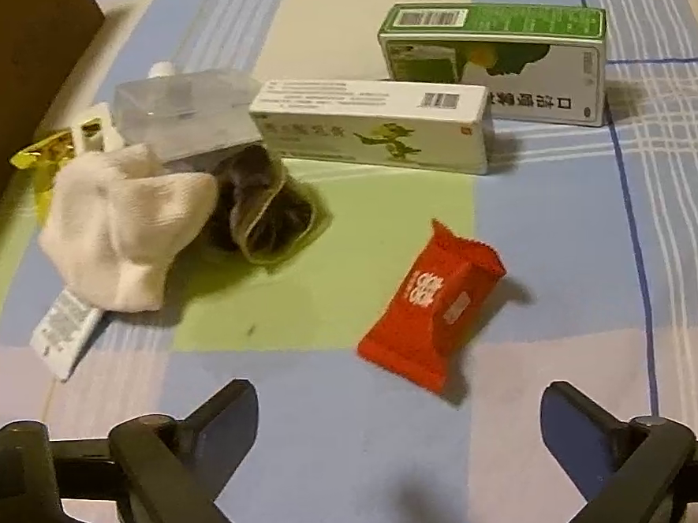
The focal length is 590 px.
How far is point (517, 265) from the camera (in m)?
0.261
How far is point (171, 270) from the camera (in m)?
0.299
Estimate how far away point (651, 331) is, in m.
0.230
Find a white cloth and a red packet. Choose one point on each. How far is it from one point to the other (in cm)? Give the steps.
White cloth: pixel (121, 218), depth ≈ 24.3 cm
Red packet: pixel (437, 304), depth ≈ 22.6 cm
Offset in the image plane ≈ 14.3 cm
Depth offset = 24.3 - 22.6 = 1.7 cm
Straight-line distance = √(offset in the image plane² + depth offset²) = √(14.3² + 1.7²) = 14.4 cm
